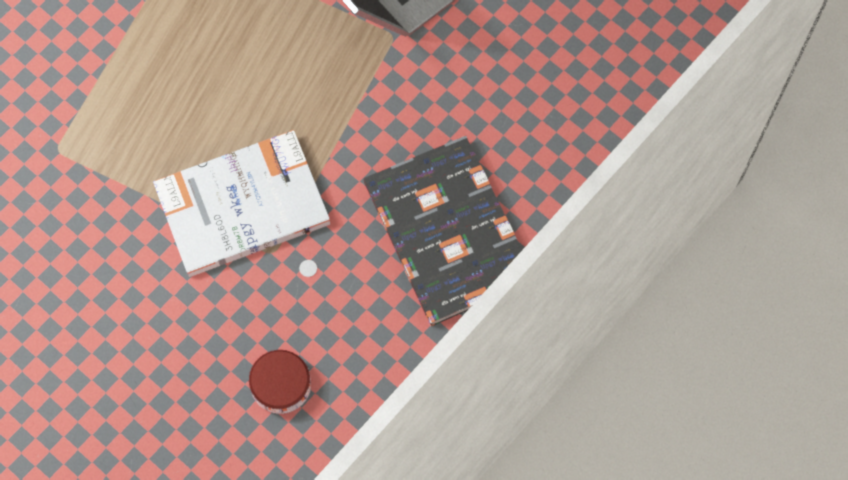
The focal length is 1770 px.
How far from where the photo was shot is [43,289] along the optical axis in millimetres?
2520

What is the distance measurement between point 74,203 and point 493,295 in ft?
2.463

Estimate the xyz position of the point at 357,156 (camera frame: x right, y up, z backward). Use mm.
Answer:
(-97, 122, -2584)

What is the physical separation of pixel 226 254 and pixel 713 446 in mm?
1140

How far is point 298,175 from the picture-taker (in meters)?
2.548

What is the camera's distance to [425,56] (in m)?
2.635

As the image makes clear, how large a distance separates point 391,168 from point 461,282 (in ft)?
0.655

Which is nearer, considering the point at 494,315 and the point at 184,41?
the point at 494,315

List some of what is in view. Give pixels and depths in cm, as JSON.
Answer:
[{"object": "book", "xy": [444, 227], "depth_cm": 252.7}]

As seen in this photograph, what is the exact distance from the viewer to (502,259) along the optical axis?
2.511m

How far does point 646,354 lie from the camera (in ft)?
10.776

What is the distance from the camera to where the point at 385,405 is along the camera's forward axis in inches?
81.50

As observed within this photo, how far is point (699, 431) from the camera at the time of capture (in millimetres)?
3238

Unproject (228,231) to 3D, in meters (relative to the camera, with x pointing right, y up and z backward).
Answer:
(-0.279, 0.012, -2.522)

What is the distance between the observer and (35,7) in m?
2.662

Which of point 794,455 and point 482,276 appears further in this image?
point 794,455

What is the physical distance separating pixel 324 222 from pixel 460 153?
222mm
